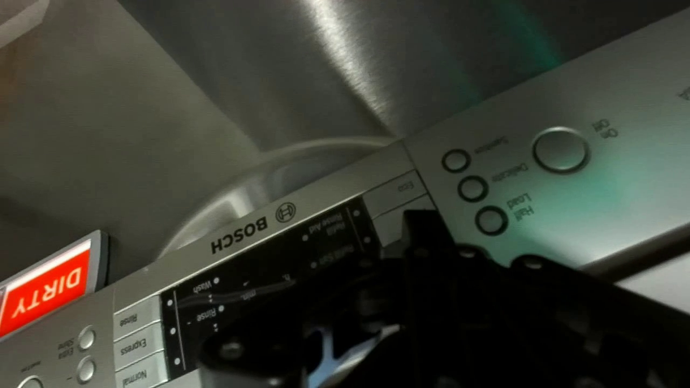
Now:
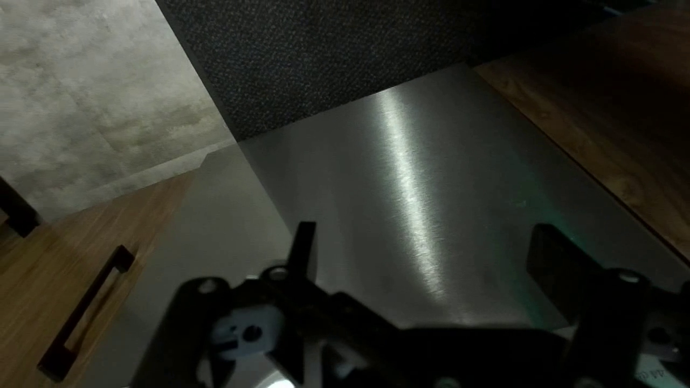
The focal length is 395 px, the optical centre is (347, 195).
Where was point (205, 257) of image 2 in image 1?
[71, 112]
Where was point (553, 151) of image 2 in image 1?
out of view
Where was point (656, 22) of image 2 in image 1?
out of view
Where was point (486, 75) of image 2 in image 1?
out of view
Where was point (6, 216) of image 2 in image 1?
out of view
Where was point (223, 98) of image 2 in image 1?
out of view
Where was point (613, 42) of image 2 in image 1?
out of view
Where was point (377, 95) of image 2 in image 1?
out of view
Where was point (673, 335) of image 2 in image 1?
on the gripper
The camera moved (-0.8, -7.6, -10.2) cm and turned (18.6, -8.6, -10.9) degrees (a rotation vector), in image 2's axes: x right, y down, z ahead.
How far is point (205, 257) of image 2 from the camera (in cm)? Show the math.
Match in image 1: (71, 112)
Lens distortion: small
Corrected for the turn = (71, 112) rotated by (-18.6, 8.6, 10.9) degrees = (165, 203)
Parallax in y = 203 - 257 = -54 px
Pixels from centre = 203 - 195 = 8 px
Depth = (focal length * move down - pixels from centre * move ahead) / parallax = (395 * (-7.6) - 8 * (-10.2)) / (-54) = (-3002 - (-81.6)) / (-54) = -2920.4 / (-54) = 54.1 cm
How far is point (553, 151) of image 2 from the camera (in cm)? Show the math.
Match in image 1: out of view, so can't triangulate
Depth: about 47.0 cm
